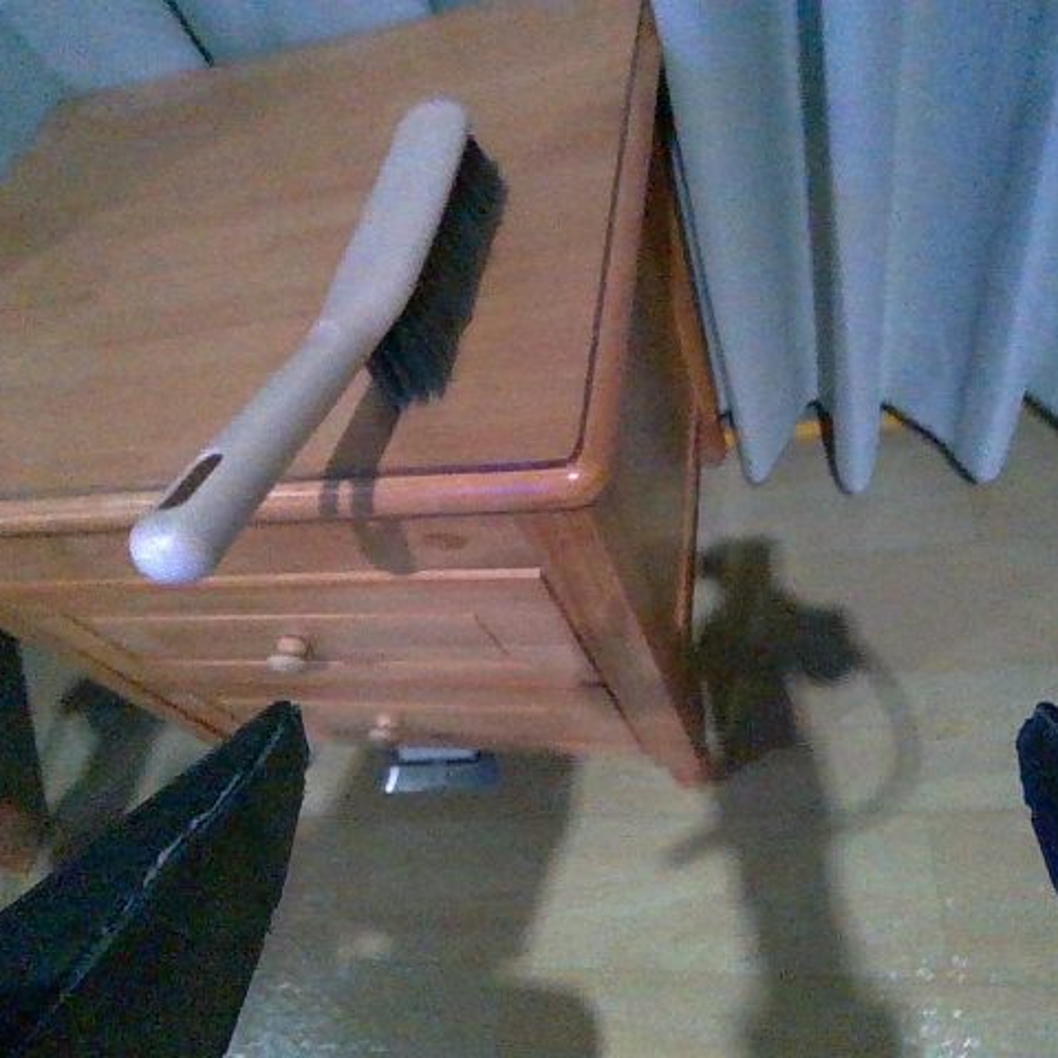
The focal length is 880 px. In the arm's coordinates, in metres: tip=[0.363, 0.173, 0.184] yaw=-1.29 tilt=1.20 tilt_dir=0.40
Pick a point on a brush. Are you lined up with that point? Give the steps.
Brush: pixel (355, 309)
Going straight down, the gripper lands at: (789, 1006)
Gap right in the picture ~ -0.131 m
Gap up in the picture ~ 0.235 m
Picture right, in the arm's axes = (cos(yaw), sin(yaw)) = (cos(-1.29), sin(-1.29)) = (0.277, -0.961)
Picture up, in the arm's axes = (-sin(yaw), cos(yaw)) = (0.961, 0.277)
Move = gap right * picture right + gap up * picture up = -0.131 * (0.277, -0.961) + 0.235 * (0.961, 0.277) = (0.190, 0.191) m
New position = tip + move = (0.363, 0.173) + (0.190, 0.191) = (0.553, 0.364) m
Distance to move = sqrt(0.190**2 + 0.191**2) = 0.269 m
Lined up (within 0.02 m)? 0.269 >= 0.02, so no
